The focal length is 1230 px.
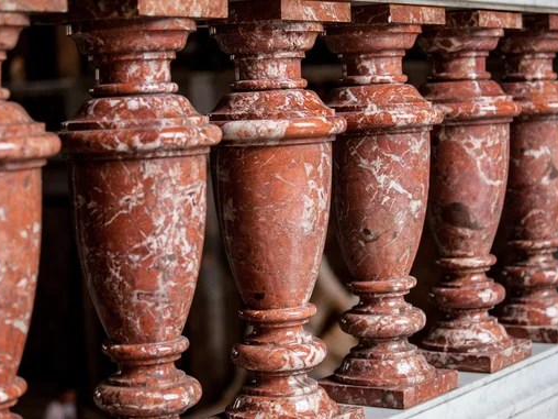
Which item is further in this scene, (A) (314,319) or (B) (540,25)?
(A) (314,319)

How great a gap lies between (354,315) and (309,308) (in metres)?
0.32

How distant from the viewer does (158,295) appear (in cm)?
199

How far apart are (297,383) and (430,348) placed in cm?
72

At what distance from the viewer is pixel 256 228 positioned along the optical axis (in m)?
2.17

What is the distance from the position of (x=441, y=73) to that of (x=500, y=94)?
143mm

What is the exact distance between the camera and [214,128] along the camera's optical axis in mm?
2001

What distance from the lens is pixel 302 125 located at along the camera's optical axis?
2139 mm

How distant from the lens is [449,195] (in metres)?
2.78

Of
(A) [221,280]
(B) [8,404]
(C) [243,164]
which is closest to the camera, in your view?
(B) [8,404]

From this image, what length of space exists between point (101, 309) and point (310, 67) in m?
3.98

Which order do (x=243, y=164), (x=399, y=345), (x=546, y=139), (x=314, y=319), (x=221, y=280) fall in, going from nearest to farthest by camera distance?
(x=243, y=164), (x=399, y=345), (x=546, y=139), (x=314, y=319), (x=221, y=280)

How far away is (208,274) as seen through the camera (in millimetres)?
6543

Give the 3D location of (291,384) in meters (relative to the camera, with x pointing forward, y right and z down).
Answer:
(2.29, 0.02, 0.33)

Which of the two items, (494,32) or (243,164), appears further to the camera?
(494,32)

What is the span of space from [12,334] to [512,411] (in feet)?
4.72

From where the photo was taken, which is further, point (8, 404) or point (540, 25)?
point (540, 25)

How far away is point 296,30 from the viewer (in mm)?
2204

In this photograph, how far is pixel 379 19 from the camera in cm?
242

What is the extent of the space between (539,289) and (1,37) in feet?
6.17

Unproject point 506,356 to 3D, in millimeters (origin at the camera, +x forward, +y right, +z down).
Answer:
(2899, 537, 347)

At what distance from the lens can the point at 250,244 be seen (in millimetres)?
2177

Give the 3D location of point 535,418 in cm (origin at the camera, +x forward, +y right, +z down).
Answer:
(297, 62, 50)
